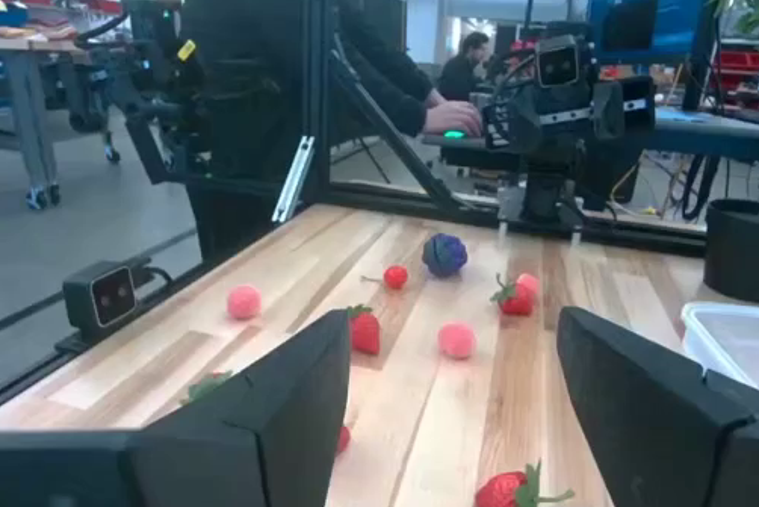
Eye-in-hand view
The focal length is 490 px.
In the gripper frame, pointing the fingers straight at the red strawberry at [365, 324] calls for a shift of 1.9 inches to the left and 6.2 inches down.
